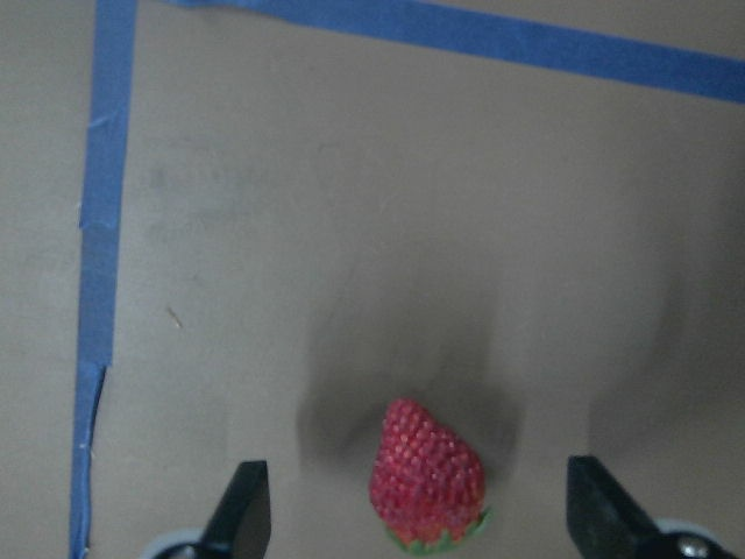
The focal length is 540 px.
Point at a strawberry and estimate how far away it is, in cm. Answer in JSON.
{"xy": [427, 474], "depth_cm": 13.7}
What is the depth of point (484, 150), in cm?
13.8
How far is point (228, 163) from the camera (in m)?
0.140
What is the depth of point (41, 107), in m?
0.137
